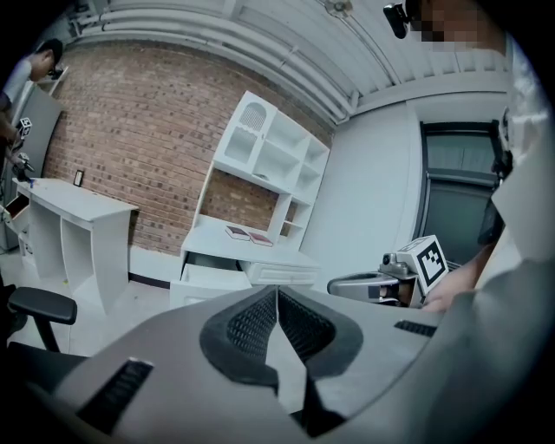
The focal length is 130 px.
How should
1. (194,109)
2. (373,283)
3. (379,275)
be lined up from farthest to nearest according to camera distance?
1. (194,109)
2. (379,275)
3. (373,283)

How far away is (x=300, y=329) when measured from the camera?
72mm

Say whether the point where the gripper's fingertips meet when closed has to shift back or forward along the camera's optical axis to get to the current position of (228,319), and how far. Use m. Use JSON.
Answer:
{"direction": "back", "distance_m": 0.056}

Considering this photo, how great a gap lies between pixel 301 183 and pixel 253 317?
1.49 m

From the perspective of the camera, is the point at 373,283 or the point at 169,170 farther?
the point at 169,170

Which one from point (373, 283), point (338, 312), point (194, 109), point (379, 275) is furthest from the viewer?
point (194, 109)

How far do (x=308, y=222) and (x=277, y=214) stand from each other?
0.37 m

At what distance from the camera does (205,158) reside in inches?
41.65

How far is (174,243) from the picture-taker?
1.05 m

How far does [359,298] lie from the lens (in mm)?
159

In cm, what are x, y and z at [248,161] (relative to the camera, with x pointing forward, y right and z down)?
(93.4, -21.5, -45.0)

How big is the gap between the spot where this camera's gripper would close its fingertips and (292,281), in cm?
90.6

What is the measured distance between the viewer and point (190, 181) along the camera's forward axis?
103.5cm

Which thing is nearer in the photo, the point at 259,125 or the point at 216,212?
the point at 259,125

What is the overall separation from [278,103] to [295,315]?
188.2 cm

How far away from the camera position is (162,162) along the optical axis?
2.884 feet

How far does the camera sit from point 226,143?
0.83 m

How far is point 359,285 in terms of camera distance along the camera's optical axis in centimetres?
15.8

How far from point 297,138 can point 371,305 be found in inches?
60.93

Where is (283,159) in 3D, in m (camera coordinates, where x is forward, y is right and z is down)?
(1.261, 0.064, -0.621)

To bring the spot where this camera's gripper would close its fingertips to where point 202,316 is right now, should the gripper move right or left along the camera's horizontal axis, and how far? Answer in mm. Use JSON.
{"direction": "left", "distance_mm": 47}

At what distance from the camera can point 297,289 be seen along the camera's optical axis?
102 mm

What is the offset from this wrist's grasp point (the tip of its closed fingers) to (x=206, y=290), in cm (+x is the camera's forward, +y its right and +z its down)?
(28.1, -24.9, 18.6)

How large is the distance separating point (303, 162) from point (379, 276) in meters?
1.20

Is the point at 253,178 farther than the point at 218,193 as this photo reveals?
No

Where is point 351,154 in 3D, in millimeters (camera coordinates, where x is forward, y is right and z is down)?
(1334, 884, -785)

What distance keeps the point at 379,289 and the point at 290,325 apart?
148mm
